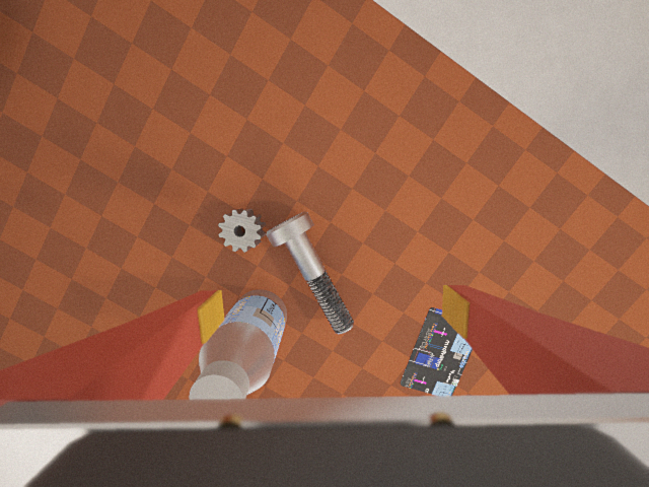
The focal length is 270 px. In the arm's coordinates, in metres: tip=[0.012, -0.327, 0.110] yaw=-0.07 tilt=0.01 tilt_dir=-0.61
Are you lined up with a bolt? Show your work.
Bolt: at (312, 269)
Going straight down, the gripper lands at: (329, 245)
Offset right in the picture ~ -0.013 m
Offset up in the picture ~ -0.013 m
Picture right, in the arm's axes = (cos(yaw), sin(yaw)) = (cos(-0.07), sin(-0.07)) = (0.998, -0.070)
Picture up, in the arm's axes = (-sin(yaw), cos(yaw)) = (0.070, 0.998)
Move = offset right * picture right + offset up * picture up = -0.013 * (0.998, -0.070) + (-0.013) * (0.070, 0.998) = (-0.014, -0.012) m
Goal = tip + move = (0.012, -0.327) + (-0.014, -0.012) = (-0.002, -0.339) m
Length of the move = sqrt((-0.014)**2 + (-0.012)**2) = 0.018 m
Lined up (within 0.02 m)? 0.018 < 0.02, so yes
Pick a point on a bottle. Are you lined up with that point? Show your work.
Bottle: at (241, 348)
Going straight down, the gripper lands at: (329, 245)
Offset right in the picture ~ -0.057 m
Offset up in the picture ~ -0.047 m
Picture right, in the arm's axes = (cos(yaw), sin(yaw)) = (cos(-0.07), sin(-0.07)) = (0.998, -0.070)
Picture up, in the arm's axes = (-sin(yaw), cos(yaw)) = (0.070, 0.998)
Move = offset right * picture right + offset up * picture up = -0.057 * (0.998, -0.070) + (-0.047) * (0.070, 0.998) = (-0.060, -0.043) m
Goal = tip + move = (0.012, -0.327) + (-0.060, -0.043) = (-0.048, -0.370) m
Length of the move = sqrt((-0.060)**2 + (-0.043)**2) = 0.074 m
Lined up (within 0.02 m)? 0.074 >= 0.02, so no
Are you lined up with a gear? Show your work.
Gear: at (237, 232)
Going straight down, the gripper lands at: (329, 245)
Offset right in the picture ~ -0.076 m
Offset up in the picture ~ 0.016 m
Picture right, in the arm's axes = (cos(yaw), sin(yaw)) = (cos(-0.07), sin(-0.07)) = (0.998, -0.070)
Picture up, in the arm's axes = (-sin(yaw), cos(yaw)) = (0.070, 0.998)
Move = offset right * picture right + offset up * picture up = -0.076 * (0.998, -0.070) + 0.016 * (0.070, 0.998) = (-0.075, 0.021) m
Goal = tip + move = (0.012, -0.327) + (-0.075, 0.021) = (-0.063, -0.306) m
Length of the move = sqrt((-0.075)**2 + 0.021**2) = 0.078 m
Lined up (within 0.02 m)? 0.078 >= 0.02, so no
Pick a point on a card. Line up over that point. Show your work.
Card: at (436, 357)
Going straight down, the gripper lands at: (329, 245)
Offset right in the picture ~ 0.100 m
Offset up in the picture ~ -0.113 m
Picture right, in the arm's axes = (cos(yaw), sin(yaw)) = (cos(-0.07), sin(-0.07)) = (0.998, -0.070)
Picture up, in the arm's axes = (-sin(yaw), cos(yaw)) = (0.070, 0.998)
Move = offset right * picture right + offset up * picture up = 0.100 * (0.998, -0.070) + (-0.113) * (0.070, 0.998) = (0.092, -0.120) m
Goal = tip + move = (0.012, -0.327) + (0.092, -0.120) = (0.104, -0.447) m
Length of the move = sqrt(0.092**2 + (-0.120)**2) = 0.151 m
Lined up to begin with (within 0.02 m)? 0.151 >= 0.02, so no
